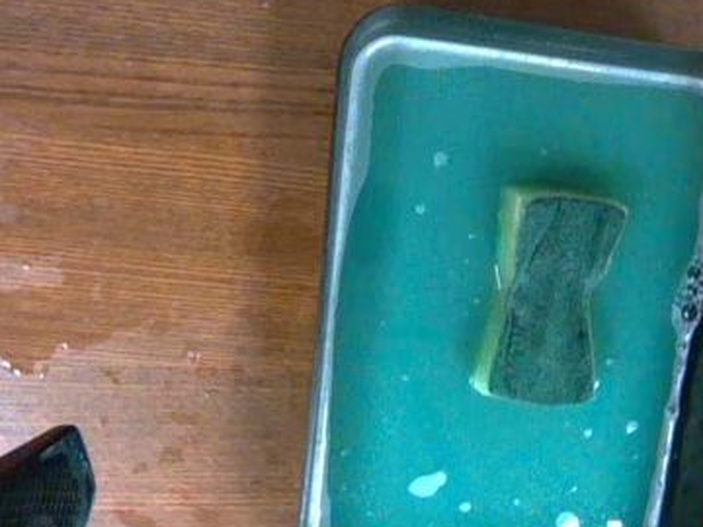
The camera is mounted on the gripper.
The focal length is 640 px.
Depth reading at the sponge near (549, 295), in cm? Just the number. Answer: 27.5
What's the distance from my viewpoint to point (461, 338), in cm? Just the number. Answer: 29.0
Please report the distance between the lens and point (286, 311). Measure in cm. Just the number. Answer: 29.3
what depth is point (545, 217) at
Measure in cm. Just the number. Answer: 26.6
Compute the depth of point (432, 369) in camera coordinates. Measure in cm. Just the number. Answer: 29.2
